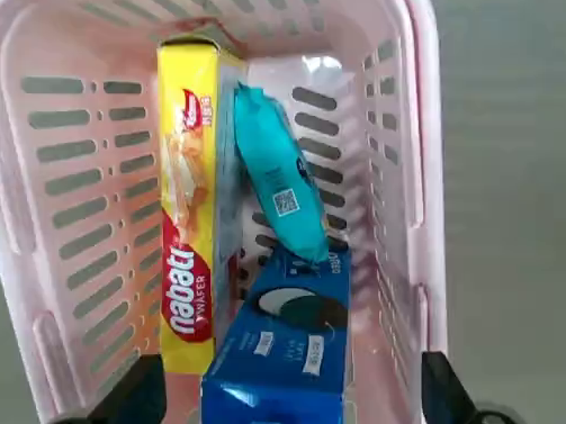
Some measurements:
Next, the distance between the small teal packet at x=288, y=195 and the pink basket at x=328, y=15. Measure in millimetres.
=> approx. 112 millimetres
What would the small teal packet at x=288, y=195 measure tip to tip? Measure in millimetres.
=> approx. 124 millimetres
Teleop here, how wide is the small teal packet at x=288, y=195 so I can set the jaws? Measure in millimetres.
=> approx. 38 millimetres
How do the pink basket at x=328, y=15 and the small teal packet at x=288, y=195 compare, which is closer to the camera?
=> the pink basket
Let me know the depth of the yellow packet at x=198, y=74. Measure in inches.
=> approx. 8.9 inches
